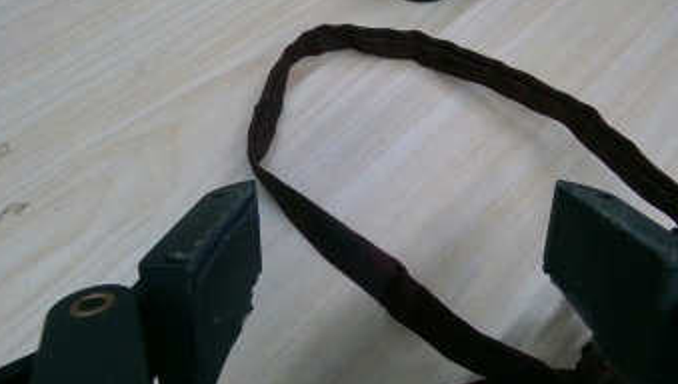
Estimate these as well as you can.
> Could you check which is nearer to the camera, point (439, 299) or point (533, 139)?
point (439, 299)
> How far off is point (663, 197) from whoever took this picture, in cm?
approx. 14.2cm
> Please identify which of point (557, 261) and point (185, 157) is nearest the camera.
point (557, 261)
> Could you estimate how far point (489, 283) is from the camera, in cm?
approx. 14.6cm
